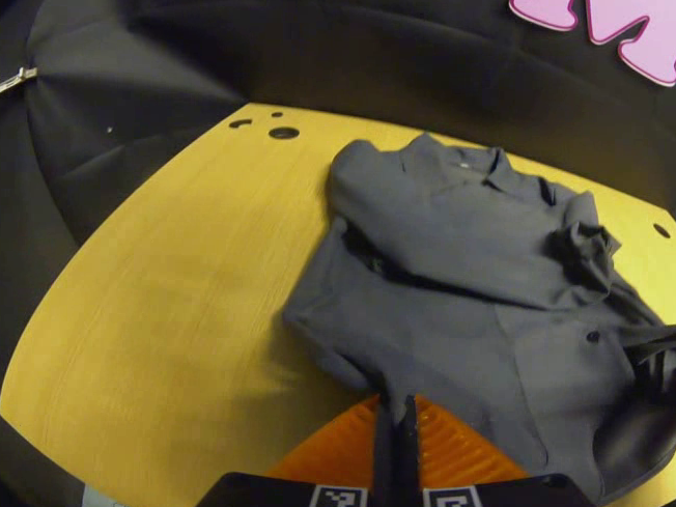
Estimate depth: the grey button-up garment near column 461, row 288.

Roughly 30.5 cm.

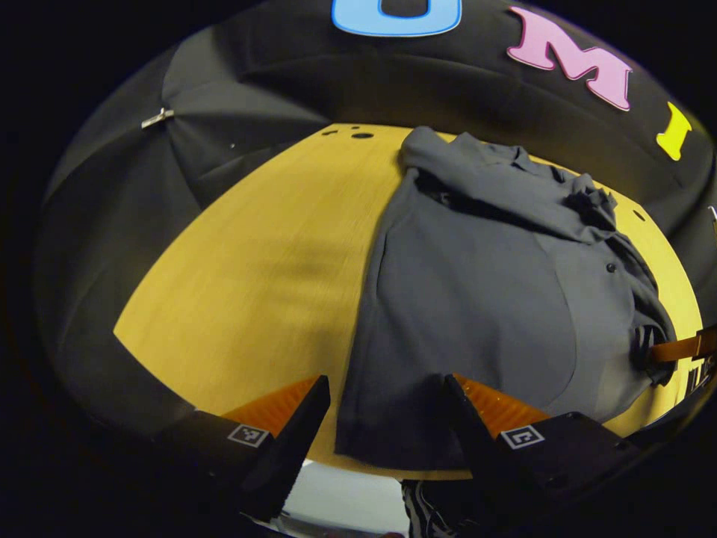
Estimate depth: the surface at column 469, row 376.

Roughly 14.7 cm.

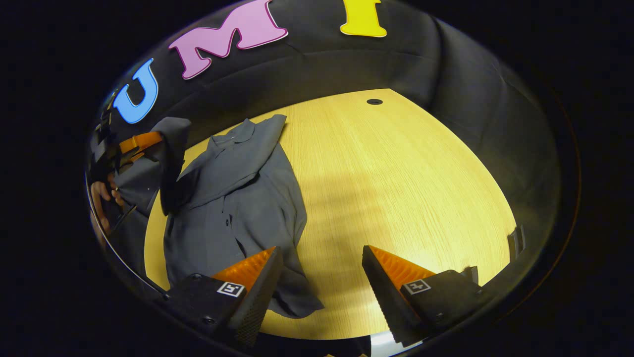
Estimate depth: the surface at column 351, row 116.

Roughly 40.6 cm.

